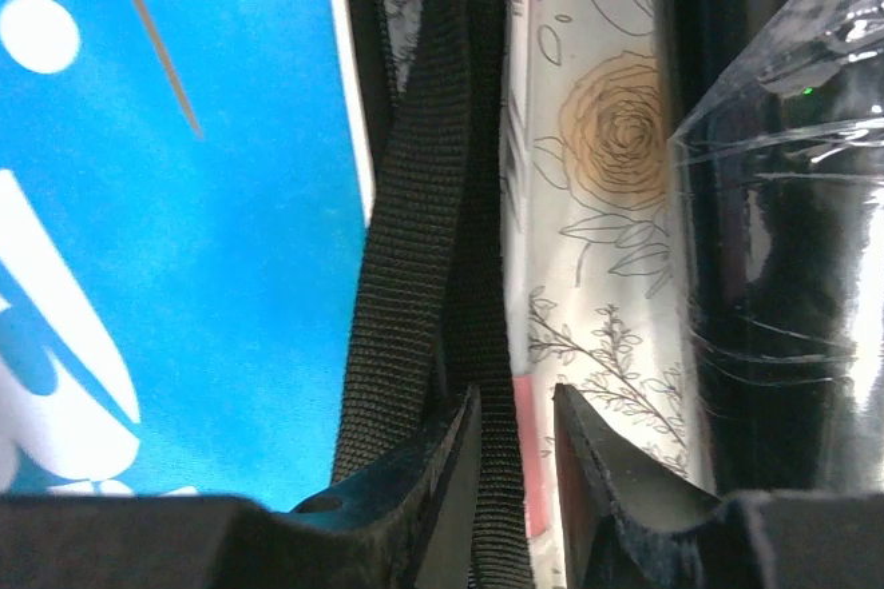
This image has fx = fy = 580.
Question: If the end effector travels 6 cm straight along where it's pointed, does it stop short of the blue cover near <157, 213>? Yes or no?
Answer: No.

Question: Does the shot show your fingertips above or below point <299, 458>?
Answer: Above.

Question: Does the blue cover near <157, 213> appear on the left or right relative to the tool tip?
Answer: Left.

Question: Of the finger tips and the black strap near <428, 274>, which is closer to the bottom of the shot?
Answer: The finger tips.

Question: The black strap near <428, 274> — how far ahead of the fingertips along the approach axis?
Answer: 0.9 cm.

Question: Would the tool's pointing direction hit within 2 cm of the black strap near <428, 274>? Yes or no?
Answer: No.

